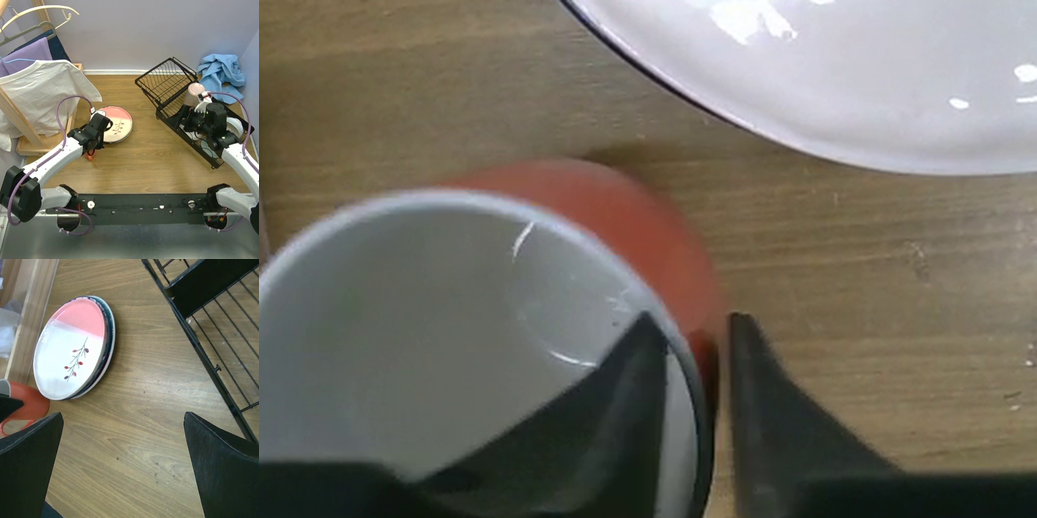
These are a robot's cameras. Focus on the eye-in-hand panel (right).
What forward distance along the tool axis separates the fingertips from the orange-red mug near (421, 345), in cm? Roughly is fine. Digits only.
1
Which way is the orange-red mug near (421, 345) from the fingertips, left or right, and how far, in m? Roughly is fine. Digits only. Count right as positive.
-0.06
